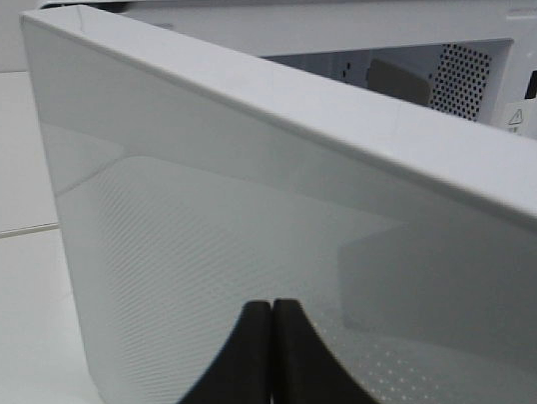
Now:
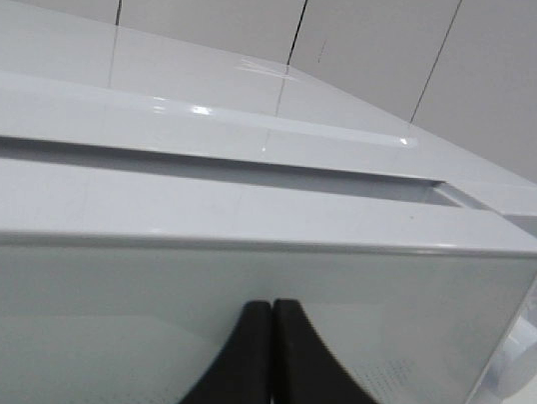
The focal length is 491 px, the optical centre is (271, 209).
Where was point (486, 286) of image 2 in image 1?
out of view
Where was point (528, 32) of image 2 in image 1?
out of view
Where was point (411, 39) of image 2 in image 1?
out of view
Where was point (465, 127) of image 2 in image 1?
out of view
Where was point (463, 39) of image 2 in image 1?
out of view
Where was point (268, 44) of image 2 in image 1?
out of view
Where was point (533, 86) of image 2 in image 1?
out of view
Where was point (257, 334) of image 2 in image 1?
on the gripper
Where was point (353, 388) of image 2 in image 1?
on the gripper
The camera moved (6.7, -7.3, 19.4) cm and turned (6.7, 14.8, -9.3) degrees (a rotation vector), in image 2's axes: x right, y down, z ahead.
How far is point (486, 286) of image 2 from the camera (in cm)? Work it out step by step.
In image 1: out of view, so can't triangulate
Estimated depth ≈ 15.3 cm
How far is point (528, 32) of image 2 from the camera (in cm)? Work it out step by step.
In image 1: out of view, so can't triangulate
Estimated depth ≈ 53.8 cm
